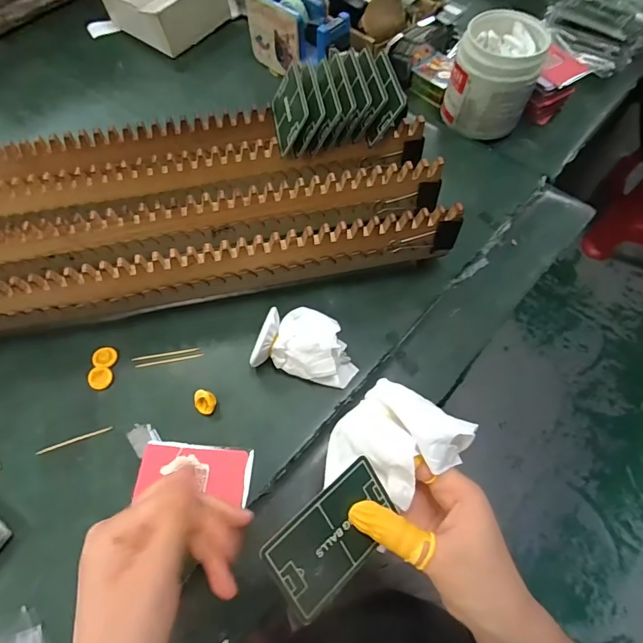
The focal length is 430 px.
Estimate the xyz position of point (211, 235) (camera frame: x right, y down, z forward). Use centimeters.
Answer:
(-10.3, -8.1, 40.6)

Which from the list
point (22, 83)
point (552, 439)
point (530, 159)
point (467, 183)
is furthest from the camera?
point (552, 439)

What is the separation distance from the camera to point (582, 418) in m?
1.10

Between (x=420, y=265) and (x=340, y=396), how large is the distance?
156 millimetres

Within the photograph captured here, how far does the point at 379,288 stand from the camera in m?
0.42

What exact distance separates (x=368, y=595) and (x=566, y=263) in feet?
3.49

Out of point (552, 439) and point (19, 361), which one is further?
point (552, 439)

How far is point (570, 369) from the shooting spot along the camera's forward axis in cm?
116.2

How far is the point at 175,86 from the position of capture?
22.26 inches

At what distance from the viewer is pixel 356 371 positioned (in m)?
0.38

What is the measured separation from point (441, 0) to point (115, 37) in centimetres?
46.8

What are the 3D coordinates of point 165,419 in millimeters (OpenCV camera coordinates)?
(-132, 84, 363)

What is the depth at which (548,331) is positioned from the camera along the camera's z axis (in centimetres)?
118.7

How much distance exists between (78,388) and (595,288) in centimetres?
131.9

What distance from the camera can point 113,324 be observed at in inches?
15.75

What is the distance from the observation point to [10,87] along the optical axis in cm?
56.9

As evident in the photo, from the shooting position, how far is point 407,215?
36.0 cm

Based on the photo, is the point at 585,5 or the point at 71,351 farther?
the point at 585,5

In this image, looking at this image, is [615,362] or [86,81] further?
[615,362]

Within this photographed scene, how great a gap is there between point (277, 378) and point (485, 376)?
882 mm

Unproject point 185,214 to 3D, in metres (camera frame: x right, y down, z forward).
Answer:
(-0.121, -0.095, 0.382)

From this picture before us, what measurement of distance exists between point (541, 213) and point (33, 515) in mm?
558

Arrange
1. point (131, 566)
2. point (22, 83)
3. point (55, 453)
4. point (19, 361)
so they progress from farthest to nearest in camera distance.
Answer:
point (22, 83), point (19, 361), point (55, 453), point (131, 566)
